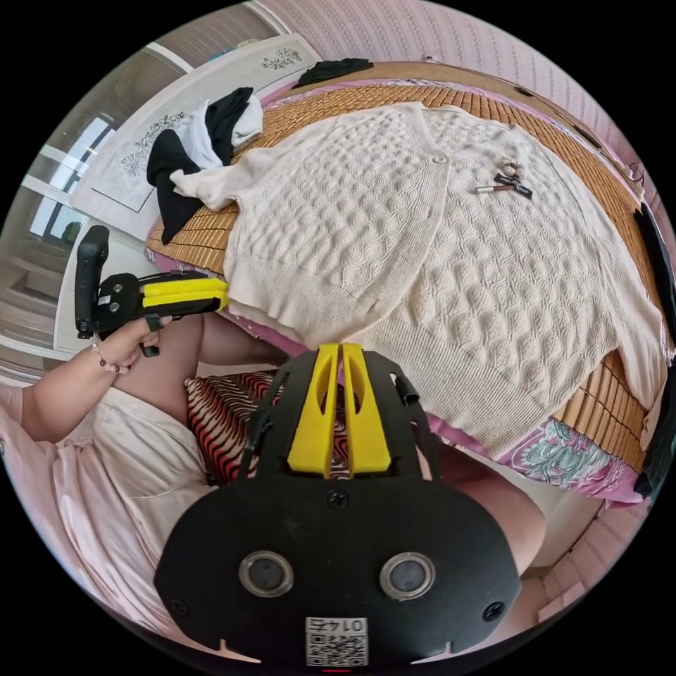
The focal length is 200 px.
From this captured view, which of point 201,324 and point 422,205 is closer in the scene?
point 422,205

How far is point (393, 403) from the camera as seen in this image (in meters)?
0.08

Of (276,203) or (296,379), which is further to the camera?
(276,203)

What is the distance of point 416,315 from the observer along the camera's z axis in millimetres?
155

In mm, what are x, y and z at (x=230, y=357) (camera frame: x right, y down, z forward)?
(-291, 33, 481)

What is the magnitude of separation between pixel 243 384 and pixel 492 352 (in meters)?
0.37

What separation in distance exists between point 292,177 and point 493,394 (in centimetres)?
38.2

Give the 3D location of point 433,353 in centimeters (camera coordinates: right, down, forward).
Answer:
(7.6, 0.6, 14.9)

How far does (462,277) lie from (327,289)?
124mm

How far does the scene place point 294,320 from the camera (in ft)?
0.66

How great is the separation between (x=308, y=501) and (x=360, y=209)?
24.3 centimetres

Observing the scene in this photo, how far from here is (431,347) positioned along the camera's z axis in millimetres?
150

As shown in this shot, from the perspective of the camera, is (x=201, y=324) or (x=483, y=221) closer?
(x=483, y=221)

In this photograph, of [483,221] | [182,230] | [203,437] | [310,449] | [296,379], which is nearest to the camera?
[310,449]

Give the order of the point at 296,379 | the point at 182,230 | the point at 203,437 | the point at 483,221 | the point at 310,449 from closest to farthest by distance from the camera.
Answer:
1. the point at 310,449
2. the point at 296,379
3. the point at 483,221
4. the point at 203,437
5. the point at 182,230

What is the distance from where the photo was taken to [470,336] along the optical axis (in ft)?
0.46

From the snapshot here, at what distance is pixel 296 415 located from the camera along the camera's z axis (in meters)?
0.07

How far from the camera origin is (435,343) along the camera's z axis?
149 millimetres

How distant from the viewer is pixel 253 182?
275mm

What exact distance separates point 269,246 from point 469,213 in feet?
0.77

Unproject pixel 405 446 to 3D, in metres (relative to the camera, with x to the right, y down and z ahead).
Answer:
(0.023, 0.036, 0.062)

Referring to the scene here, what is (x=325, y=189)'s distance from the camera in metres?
0.21
